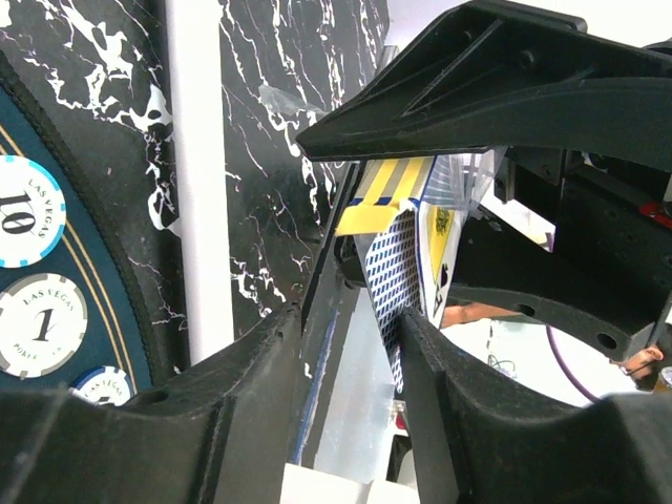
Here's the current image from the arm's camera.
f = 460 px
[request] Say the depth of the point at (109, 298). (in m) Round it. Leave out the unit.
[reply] 0.21
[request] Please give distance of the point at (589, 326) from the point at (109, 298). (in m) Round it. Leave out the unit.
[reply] 0.21
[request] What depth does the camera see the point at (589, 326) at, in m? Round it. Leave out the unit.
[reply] 0.17
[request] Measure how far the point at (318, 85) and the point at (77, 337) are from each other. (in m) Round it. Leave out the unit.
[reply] 0.33
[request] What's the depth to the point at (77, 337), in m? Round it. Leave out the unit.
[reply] 0.19
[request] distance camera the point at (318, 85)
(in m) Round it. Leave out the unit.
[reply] 0.44
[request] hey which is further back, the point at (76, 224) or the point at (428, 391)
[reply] point at (76, 224)
